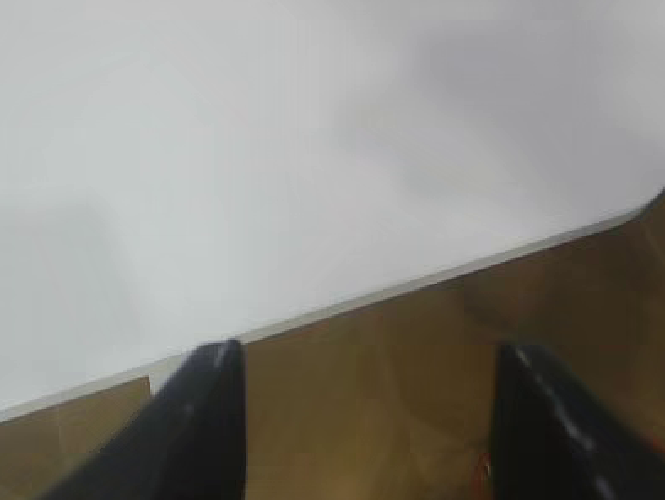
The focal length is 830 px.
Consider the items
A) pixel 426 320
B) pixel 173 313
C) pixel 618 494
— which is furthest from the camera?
pixel 426 320

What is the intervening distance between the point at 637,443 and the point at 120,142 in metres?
0.308

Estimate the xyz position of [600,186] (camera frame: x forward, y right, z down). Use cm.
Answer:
(36.5, 11.9, -2.8)

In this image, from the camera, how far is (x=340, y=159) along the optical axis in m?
0.364

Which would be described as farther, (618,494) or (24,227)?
(24,227)

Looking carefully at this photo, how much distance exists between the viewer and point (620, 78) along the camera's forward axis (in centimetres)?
38.0

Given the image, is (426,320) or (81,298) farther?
(426,320)

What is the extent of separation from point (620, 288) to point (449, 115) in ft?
2.736

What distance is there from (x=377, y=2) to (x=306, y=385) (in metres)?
0.699

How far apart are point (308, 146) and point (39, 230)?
0.118 metres

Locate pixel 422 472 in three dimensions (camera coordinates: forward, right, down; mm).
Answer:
(1011, 108, 262)

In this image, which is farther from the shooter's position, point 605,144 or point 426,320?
point 426,320

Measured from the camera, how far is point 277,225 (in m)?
0.356

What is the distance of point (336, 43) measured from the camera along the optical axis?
38.1cm

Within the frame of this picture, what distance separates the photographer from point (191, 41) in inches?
14.91

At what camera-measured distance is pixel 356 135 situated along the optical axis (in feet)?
1.207

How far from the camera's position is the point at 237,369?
0.111 metres

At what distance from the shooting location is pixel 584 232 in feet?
1.207

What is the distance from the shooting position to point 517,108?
37.4 centimetres

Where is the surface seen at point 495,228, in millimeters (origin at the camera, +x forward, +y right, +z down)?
(359, 71, -9)

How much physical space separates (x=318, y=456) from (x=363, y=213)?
69.9 centimetres

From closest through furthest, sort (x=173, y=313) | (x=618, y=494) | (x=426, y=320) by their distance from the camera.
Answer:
1. (x=618, y=494)
2. (x=173, y=313)
3. (x=426, y=320)

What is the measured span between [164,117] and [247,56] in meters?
0.047
